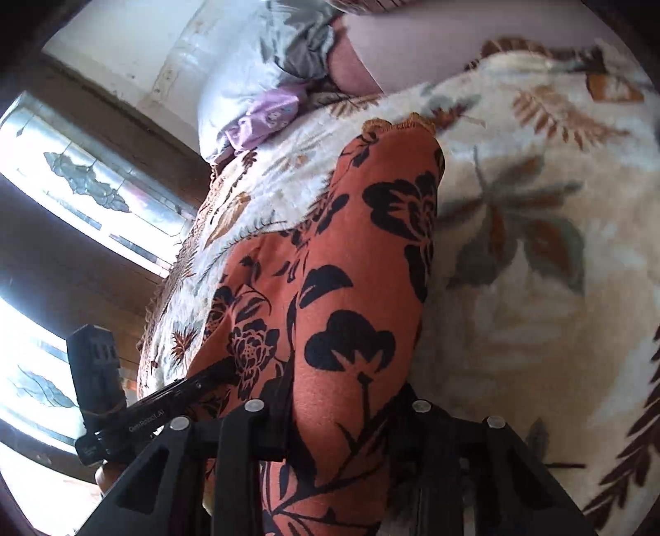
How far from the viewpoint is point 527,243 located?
0.142 meters

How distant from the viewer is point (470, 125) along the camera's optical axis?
218 millimetres

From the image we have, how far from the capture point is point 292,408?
8.6 centimetres

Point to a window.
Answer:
[83, 181]

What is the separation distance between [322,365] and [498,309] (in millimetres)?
123

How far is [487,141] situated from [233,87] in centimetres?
68.9

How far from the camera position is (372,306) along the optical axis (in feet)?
0.306

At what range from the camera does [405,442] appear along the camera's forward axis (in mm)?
69

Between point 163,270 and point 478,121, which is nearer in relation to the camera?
point 478,121

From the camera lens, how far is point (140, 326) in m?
0.823

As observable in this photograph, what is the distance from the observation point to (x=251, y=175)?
533mm

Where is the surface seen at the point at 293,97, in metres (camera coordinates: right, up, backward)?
(-0.089, 0.410, -0.419)

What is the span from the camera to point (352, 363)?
86 mm

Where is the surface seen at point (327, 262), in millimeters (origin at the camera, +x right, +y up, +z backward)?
(-3, 12, -104)

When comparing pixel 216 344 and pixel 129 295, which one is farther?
pixel 129 295

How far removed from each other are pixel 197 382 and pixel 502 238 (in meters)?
0.264

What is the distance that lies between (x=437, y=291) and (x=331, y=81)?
0.539 metres

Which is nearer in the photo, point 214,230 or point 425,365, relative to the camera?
point 425,365
